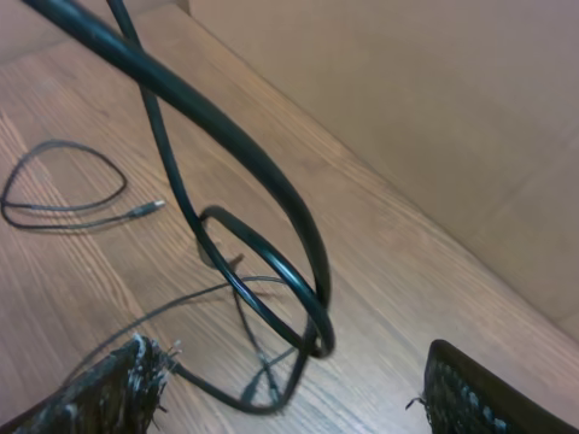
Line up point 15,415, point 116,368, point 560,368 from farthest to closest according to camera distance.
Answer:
point 560,368 → point 15,415 → point 116,368

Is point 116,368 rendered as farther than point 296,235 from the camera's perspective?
No

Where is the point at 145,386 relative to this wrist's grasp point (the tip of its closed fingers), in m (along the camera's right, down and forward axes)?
(-0.032, 0.001, -0.013)

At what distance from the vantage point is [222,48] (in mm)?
737

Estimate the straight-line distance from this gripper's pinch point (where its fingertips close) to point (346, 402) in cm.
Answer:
37.8

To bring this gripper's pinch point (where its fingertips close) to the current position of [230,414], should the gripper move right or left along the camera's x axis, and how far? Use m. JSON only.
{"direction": "left", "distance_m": 0.063}

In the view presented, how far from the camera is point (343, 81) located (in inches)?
21.85

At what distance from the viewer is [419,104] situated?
0.476 m

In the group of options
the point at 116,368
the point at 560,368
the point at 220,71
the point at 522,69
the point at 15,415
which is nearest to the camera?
the point at 116,368

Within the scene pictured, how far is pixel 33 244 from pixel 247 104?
14.87 inches

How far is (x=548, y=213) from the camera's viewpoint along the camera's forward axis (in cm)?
42.1

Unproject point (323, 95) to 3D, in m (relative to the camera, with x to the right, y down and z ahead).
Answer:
(0.054, -0.188, 0.604)

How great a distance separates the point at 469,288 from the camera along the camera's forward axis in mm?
512

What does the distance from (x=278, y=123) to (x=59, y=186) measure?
1.099 ft

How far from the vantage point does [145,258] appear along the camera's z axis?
19.66 inches

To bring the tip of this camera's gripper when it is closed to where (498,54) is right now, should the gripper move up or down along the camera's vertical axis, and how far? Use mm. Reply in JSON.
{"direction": "up", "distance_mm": 192}

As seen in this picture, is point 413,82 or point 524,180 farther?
point 413,82

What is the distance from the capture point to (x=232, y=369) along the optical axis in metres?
0.437

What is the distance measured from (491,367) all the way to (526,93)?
1.024 feet

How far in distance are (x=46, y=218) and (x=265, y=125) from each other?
0.342 metres

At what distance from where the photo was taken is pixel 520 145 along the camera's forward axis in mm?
404

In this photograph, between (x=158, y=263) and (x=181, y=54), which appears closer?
(x=158, y=263)

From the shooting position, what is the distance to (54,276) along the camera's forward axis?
47.8cm

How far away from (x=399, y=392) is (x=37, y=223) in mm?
496

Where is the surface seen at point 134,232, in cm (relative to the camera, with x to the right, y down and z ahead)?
(-20.3, 2.0, 51.8)

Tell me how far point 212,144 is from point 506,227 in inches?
16.82

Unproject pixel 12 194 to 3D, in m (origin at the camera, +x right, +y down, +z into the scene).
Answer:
(-0.375, -0.030, 0.534)
